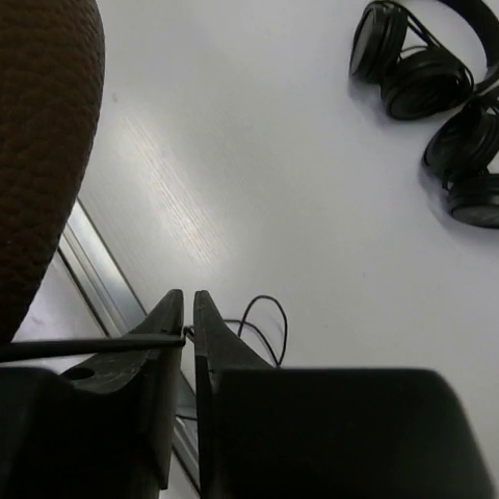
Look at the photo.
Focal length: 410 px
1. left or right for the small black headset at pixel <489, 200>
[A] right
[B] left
[A] right
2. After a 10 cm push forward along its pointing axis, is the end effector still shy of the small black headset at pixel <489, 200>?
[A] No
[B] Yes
[B] Yes
